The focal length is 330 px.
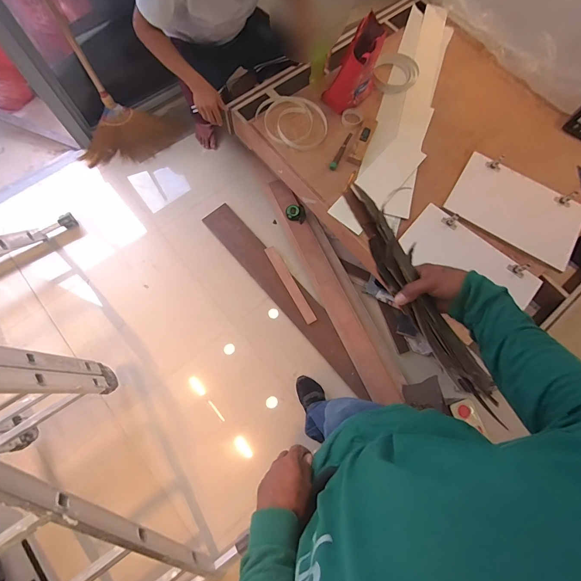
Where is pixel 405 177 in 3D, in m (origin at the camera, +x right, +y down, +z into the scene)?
(0.486, -0.477, 1.374)

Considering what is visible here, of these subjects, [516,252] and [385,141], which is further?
[385,141]

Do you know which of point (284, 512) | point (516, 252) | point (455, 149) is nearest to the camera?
point (284, 512)

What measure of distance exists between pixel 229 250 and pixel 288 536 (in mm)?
1270

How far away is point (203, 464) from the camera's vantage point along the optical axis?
131.4cm

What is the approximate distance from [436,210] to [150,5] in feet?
3.959

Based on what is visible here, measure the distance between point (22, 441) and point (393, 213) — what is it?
62.44 inches

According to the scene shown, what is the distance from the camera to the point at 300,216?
1.552 m

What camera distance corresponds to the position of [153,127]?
171.8 centimetres

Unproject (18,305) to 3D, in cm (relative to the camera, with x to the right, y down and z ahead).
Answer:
(-126.3, 7.1, 151.8)

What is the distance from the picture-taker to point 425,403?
1.258 metres

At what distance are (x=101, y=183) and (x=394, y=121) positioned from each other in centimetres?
168.2

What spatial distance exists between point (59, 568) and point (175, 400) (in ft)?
2.141

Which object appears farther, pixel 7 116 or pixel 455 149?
pixel 7 116

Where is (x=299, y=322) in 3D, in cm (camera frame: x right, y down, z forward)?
(4.1, 13.8, 143.1)

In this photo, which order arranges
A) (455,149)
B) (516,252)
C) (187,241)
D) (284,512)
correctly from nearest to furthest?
(284,512)
(516,252)
(455,149)
(187,241)

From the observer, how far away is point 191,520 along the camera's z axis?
1225mm

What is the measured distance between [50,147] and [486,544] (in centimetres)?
228.1

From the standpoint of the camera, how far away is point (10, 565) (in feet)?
3.750

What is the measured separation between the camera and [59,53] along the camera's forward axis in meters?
1.365

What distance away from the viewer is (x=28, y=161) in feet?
5.676

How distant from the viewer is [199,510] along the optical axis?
124.5 centimetres

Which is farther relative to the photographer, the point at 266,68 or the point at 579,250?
the point at 266,68
